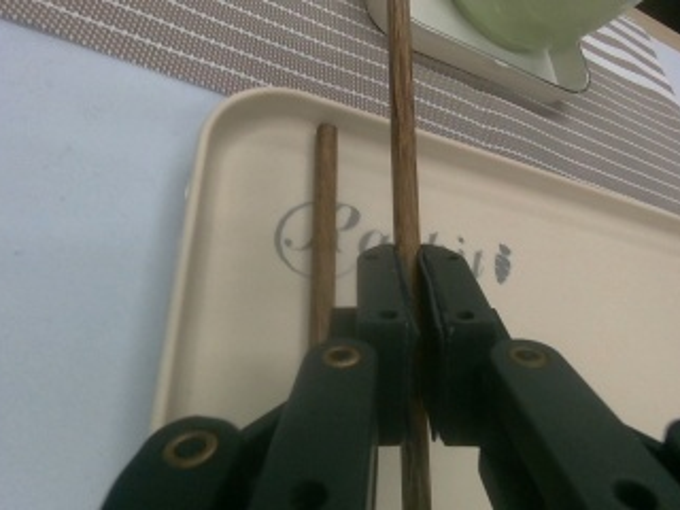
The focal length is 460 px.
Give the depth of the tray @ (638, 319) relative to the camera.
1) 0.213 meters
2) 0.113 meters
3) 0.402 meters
1

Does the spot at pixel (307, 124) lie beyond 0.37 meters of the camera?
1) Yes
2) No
2

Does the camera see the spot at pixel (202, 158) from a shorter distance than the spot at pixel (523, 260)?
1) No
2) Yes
2

